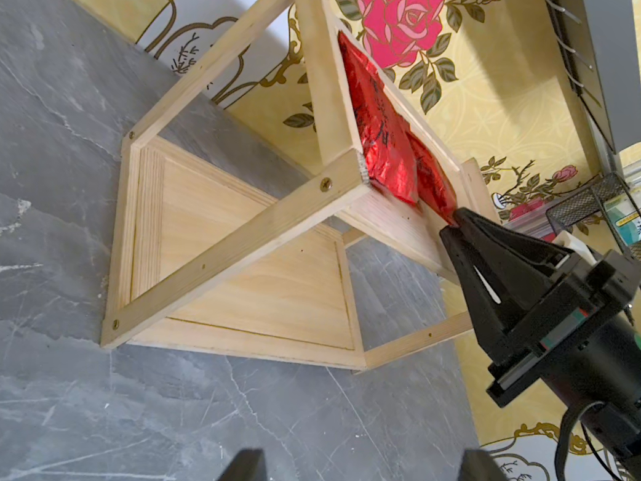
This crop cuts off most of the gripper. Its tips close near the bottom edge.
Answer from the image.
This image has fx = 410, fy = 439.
* **remaining TCP advance to the red sachet seen at 383,130:** 15.0 centimetres
* **left or right from the gripper to the red sachet seen at 383,130:** right
